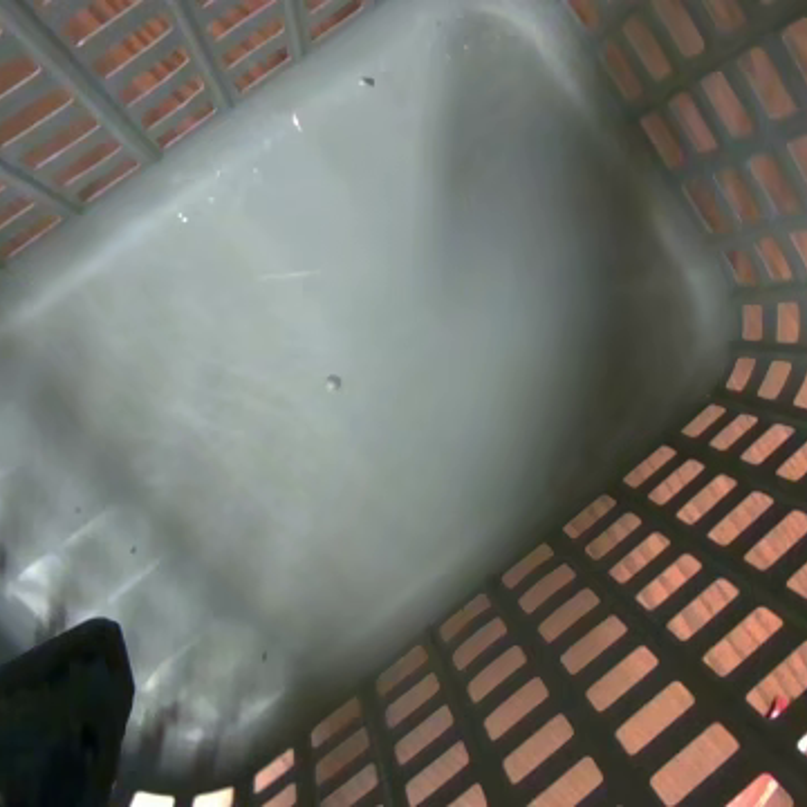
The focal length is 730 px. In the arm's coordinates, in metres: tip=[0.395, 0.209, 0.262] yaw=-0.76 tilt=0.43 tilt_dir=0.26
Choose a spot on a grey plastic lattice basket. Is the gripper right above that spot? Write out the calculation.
Grey plastic lattice basket: pixel (740, 243)
Where the gripper would land: (342, 430)
Error right in the image ≈ 0.169 m
Error up in the image ≈ 0.085 m
Image right, in the arm's axes = (cos(yaw), sin(yaw)) = (cos(-0.76), sin(-0.76)) = (0.725, -0.689)
Image up, in the arm's axes = (-sin(yaw), cos(yaw)) = (0.689, 0.725)
Move = error right × image right + error up × image up = 0.169 × (0.725, -0.689) + 0.085 × (0.689, 0.725) = (0.181, -0.055) m
Goal = tip + move = (0.395, 0.209) + (0.181, -0.055) = (0.576, 0.154) m
Distance to move = √(0.181² + (-0.055)²) = 0.189 m
Lined up (within 0.02 m)? 0.189 ≥ 0.02, so no
